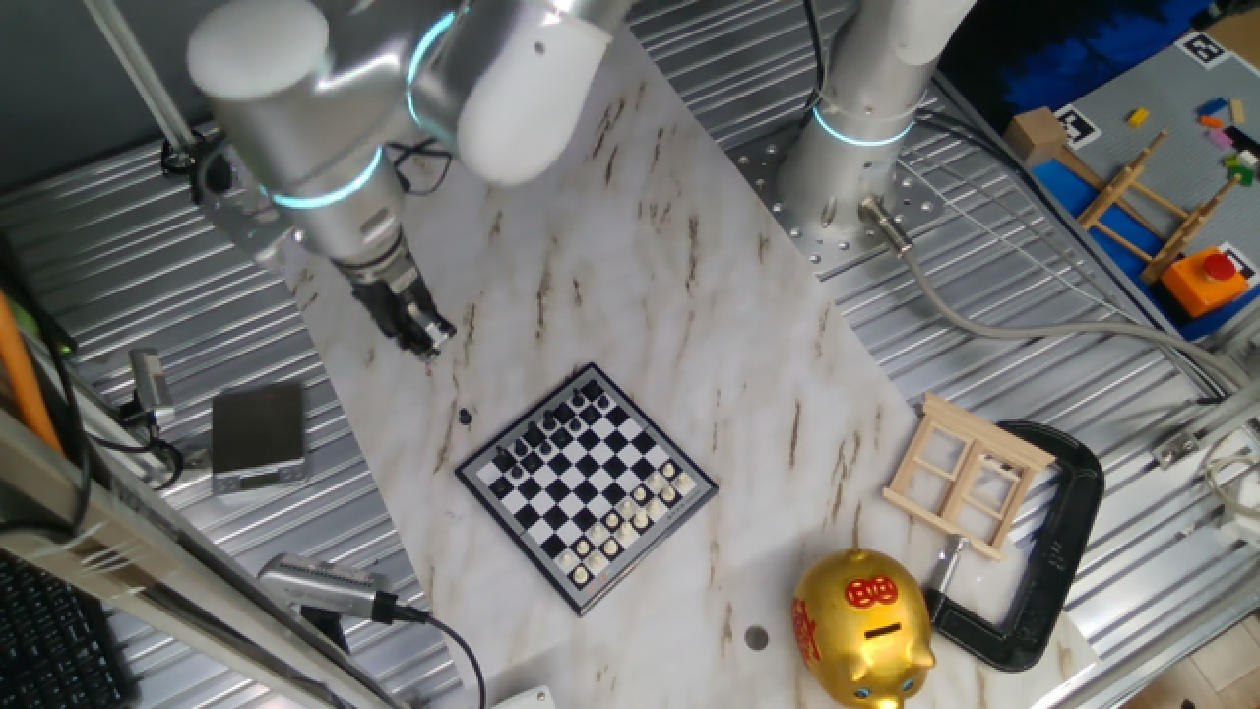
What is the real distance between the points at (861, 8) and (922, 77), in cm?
11.1
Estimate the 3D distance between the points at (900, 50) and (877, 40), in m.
0.027
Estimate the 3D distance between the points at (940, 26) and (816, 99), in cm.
19.2
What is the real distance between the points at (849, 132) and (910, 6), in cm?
20.4
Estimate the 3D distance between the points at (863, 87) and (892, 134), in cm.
9.3
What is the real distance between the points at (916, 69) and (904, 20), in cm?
9.3
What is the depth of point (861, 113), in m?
1.037
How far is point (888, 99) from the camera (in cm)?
101.3
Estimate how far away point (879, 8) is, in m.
0.916
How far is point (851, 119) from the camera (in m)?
1.051
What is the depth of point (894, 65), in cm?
96.8
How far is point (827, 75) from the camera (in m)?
1.042
